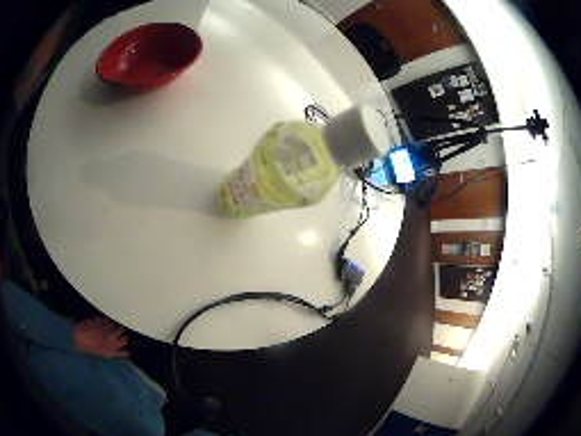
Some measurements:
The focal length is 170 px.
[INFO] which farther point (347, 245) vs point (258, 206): Point (347, 245).
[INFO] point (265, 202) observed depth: 145 millimetres.
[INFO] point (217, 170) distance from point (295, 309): 252 millimetres.
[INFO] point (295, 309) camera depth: 269 millimetres.
